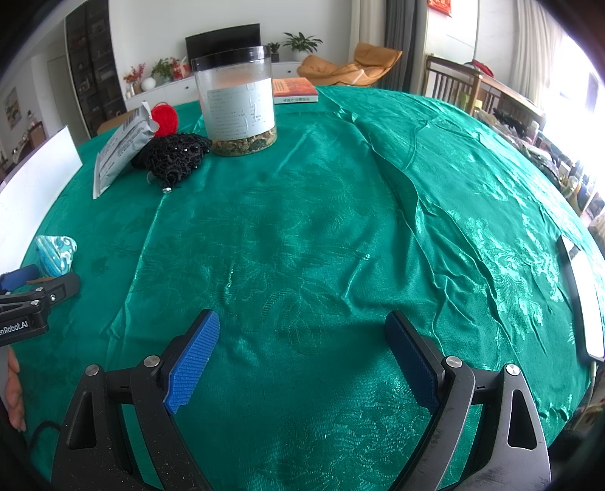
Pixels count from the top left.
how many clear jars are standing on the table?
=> there is one clear jar on the table.
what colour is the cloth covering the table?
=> the cloth is green.
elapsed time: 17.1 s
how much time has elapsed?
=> 17.1 s
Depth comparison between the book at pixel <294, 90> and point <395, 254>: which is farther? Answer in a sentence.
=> As for the book at pixel <294, 90> and point <395, 254>, the farther away is the book at pixel <294, 90>.
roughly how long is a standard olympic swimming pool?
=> about 50 metres
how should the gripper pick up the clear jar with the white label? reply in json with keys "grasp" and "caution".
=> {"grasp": "close the jaws gently around the sides of the jar", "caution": "keep it upright and don't squeeze too hard, so nothing spills or cracks"}
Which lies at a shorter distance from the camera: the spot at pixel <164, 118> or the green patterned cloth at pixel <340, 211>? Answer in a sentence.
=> Comparing the spot at pixel <164, 118> and the green patterned cloth at pixel <340, 211>, the smaller distance from the camera belongs to the green patterned cloth.
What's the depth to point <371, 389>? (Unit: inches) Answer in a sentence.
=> Seen from the camera, point <371, 389> lies at a depth of 3.7 in.
